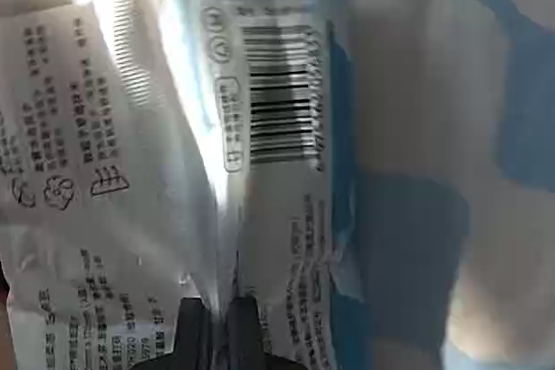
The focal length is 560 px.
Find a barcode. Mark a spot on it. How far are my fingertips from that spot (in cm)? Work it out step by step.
Where the fingertips would meet: pixel (224, 327), depth ≈ 12.9 cm
Barcode: pixel (286, 63), depth ≈ 11.4 cm
Forward = object depth - fingertip depth = 11.4 - 12.9 = -1.5 cm
Right of the fingertips ≈ 1.3 cm
Down from the fingertips ≈ -6.0 cm
Distance = √(forward² + right² + down²) = √((-1.5)² + 1.3² + (-6.0)²) = 6.3 cm
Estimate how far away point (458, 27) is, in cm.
12.9
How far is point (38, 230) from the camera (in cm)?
12.3
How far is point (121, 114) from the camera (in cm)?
12.0
